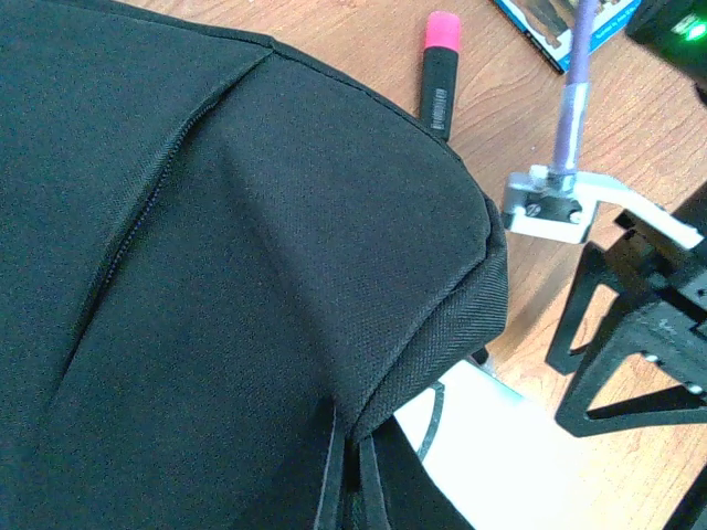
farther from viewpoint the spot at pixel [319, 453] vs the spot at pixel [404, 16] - the spot at pixel [404, 16]
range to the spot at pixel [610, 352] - 7.2 in
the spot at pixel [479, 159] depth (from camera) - 13.2 in
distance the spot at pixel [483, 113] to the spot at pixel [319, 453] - 13.1 in
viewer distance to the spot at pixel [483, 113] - 13.5 in
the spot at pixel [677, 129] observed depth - 14.5 in
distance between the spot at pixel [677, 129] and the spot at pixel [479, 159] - 7.4 in
